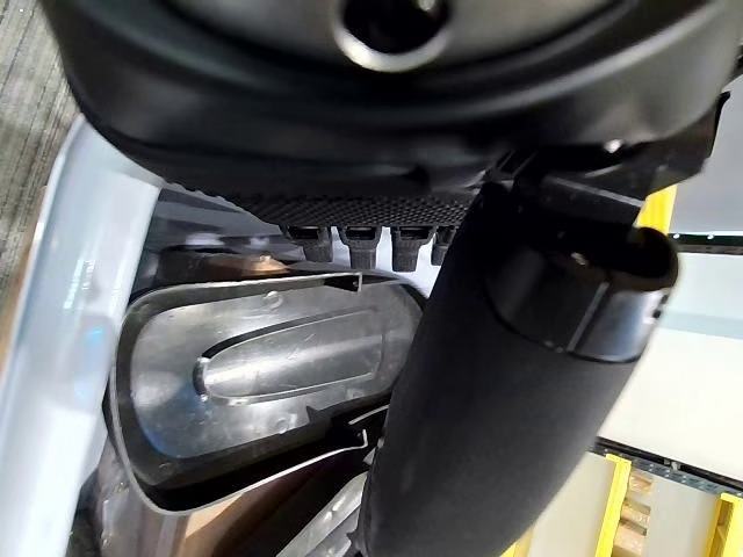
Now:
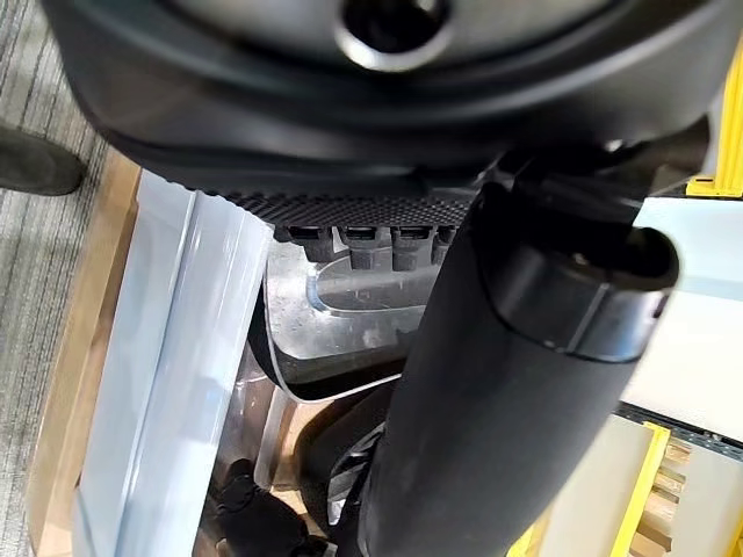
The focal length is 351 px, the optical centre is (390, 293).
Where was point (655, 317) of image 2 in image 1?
on the gripper
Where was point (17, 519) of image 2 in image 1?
out of view
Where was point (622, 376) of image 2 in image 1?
on the gripper
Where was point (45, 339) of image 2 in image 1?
out of view
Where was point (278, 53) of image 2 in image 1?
on the gripper
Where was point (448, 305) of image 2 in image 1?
on the gripper
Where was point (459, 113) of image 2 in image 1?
on the gripper
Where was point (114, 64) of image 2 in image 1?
on the gripper
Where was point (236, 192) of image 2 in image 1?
on the gripper
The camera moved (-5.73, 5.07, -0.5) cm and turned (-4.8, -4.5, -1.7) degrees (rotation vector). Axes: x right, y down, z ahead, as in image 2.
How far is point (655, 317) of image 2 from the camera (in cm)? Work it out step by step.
Same point in image 1: it moves with the camera, so can't triangulate
Depth ≈ 5.8 cm
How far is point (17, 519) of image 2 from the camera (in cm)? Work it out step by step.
Same point in image 1: out of view, so can't triangulate
Depth ≈ 52.3 cm
